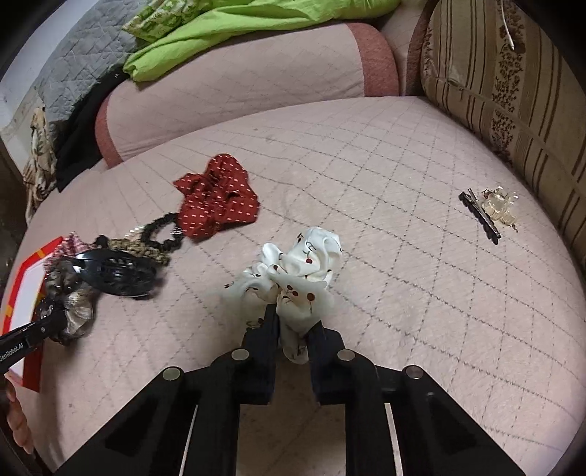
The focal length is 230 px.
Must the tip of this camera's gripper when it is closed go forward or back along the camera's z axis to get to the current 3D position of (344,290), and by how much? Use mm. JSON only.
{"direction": "forward", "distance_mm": 21}

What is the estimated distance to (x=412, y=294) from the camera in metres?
0.137

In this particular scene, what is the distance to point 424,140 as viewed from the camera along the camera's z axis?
0.244 meters

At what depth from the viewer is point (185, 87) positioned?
350 millimetres

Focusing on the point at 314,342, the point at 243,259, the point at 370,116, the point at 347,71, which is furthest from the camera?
the point at 347,71

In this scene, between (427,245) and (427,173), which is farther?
(427,173)

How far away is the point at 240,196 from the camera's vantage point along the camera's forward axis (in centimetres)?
19.4

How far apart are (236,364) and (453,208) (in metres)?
0.221

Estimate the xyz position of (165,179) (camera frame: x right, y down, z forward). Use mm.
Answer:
(-185, -110, 286)

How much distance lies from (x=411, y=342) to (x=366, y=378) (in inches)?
3.05

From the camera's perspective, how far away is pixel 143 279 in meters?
0.160

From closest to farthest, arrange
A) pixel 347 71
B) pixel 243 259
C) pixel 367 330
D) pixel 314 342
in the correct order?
pixel 314 342, pixel 367 330, pixel 243 259, pixel 347 71

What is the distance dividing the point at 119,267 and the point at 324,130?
30.2cm

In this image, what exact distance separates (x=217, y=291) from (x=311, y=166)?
164 millimetres

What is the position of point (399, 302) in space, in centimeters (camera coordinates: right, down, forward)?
(7.4, 3.4, 13.7)

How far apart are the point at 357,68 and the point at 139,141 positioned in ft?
1.757

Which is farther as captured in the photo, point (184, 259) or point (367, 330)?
point (184, 259)

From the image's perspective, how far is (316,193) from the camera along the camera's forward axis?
209 millimetres

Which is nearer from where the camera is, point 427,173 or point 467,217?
point 467,217

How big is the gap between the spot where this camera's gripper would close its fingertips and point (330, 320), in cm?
2.9

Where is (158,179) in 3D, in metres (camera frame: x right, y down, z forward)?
(-0.202, -0.112, 0.291)

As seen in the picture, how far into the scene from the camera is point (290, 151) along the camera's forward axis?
26.1 cm

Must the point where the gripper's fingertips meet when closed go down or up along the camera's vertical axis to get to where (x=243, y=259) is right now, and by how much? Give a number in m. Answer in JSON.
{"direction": "up", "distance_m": 0.031}

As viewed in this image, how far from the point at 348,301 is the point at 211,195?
0.161m

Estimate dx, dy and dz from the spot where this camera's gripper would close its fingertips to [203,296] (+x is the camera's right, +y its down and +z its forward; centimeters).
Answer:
(-7.0, -0.2, 4.0)

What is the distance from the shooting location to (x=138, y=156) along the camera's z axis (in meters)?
0.398

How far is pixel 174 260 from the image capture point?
19.6cm
